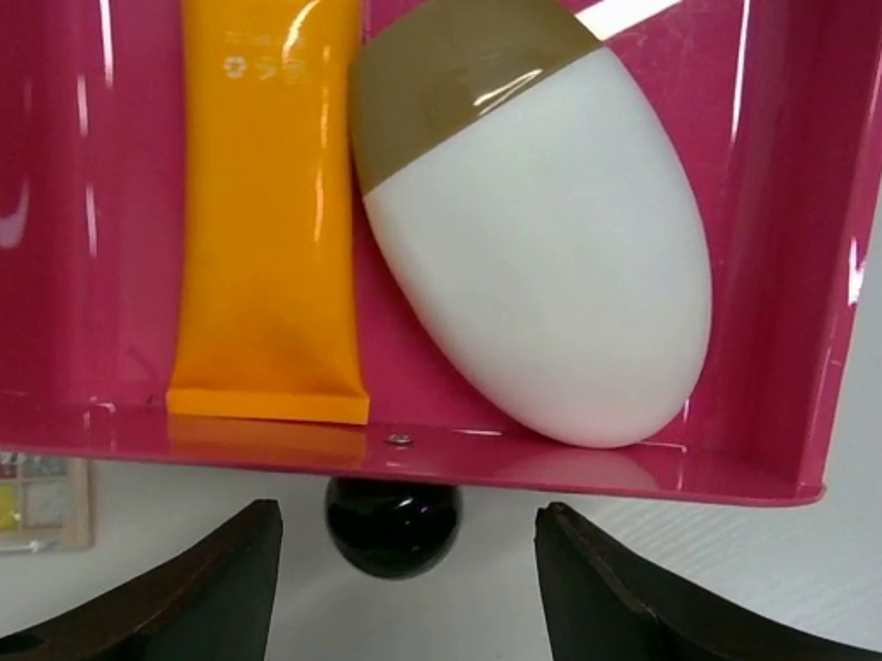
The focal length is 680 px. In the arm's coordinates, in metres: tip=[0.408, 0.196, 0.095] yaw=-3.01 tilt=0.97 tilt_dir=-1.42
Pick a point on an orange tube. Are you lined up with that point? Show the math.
Orange tube: pixel (266, 333)
Spot straight below the gripper: (407, 517)
Gap right in the image ≈ -0.031 m
Gap up in the image ≈ 0.041 m
Image right, in the arm's axes = (cos(yaw), sin(yaw)) = (cos(-3.01), sin(-3.01)) = (-0.991, -0.131)
Image up, in the arm's axes = (-sin(yaw), cos(yaw)) = (0.131, -0.991)
Move = gap right × image right + gap up × image up = -0.031 × (-0.991, -0.131) + 0.041 × (0.131, -0.991) = (0.036, -0.037) m
Target = tip + move = (0.408, 0.196) + (0.036, -0.037) = (0.444, 0.159) m
Distance to move = √(0.036² + (-0.037)²) = 0.052 m
Lined up (within 0.02 m)? 0.052 ≥ 0.02, so no
